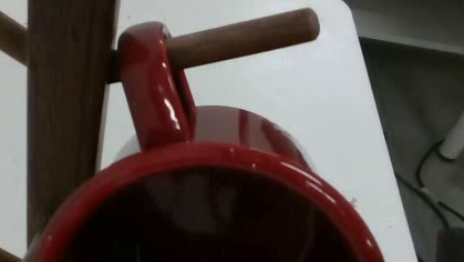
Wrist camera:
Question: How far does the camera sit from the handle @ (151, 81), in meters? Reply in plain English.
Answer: The depth of the handle @ (151, 81) is 0.180 meters.

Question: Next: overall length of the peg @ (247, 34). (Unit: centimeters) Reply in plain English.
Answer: Judging from the image, the peg @ (247, 34) is about 4.1 centimeters long.

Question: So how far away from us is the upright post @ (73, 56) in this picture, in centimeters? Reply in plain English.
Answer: Looking through the camera, the upright post @ (73, 56) is about 17.8 centimeters away.

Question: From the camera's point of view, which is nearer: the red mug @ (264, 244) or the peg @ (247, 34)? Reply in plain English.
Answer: When the red mug @ (264, 244) and the peg @ (247, 34) are compared by distance to the camera, the closer is the peg.

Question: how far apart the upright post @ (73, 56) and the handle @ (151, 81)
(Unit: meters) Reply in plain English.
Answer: The real-world distance between the upright post @ (73, 56) and the handle @ (151, 81) is approximately 0.022 meters.

